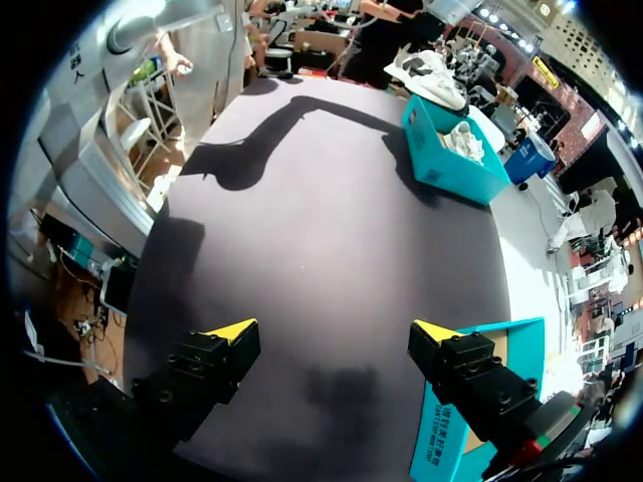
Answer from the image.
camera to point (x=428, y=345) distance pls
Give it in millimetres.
Maybe 97 mm.

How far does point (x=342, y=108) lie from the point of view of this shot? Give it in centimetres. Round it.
65 cm.

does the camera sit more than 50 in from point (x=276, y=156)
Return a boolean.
false

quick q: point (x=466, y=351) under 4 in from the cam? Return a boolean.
true

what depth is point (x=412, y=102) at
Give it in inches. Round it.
Looks like 23 in.

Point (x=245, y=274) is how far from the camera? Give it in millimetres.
Roughly 365 mm from the viewpoint.

